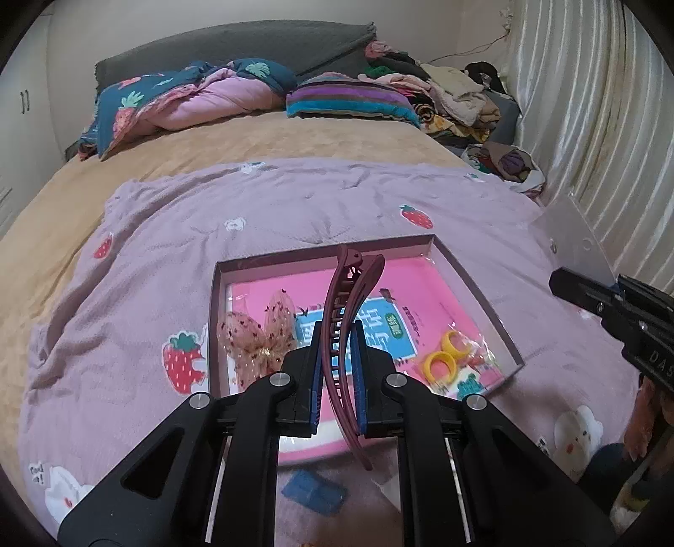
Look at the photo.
Checking: how far is the point at (405, 251) from my camera right now? I need it in cm. No need to be exact. About 36cm.
Checking: how far is the point at (342, 232) from my camera right now? I need it in cm. No need to be exact. About 39cm.
Checking: how far is the point at (259, 349) from my camera right now? I need it in cm. No need to be exact. About 23cm.
